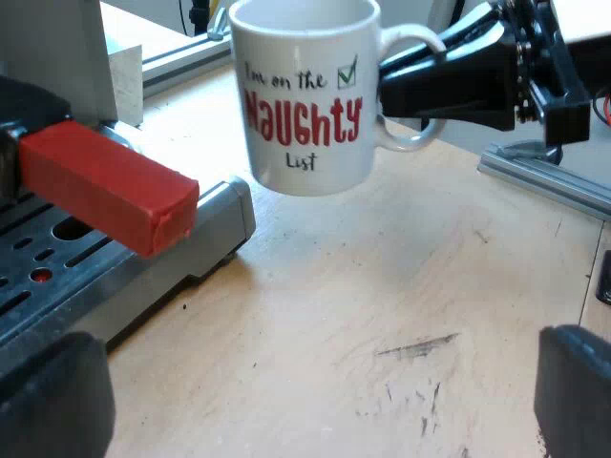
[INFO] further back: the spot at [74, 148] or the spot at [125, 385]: the spot at [125, 385]
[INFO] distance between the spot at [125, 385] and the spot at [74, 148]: 8.1 inches
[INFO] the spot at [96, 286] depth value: 12.2 inches
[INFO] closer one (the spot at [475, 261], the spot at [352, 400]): the spot at [352, 400]
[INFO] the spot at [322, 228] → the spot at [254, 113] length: 7.0 inches
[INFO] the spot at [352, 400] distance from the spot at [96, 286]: 6.3 inches
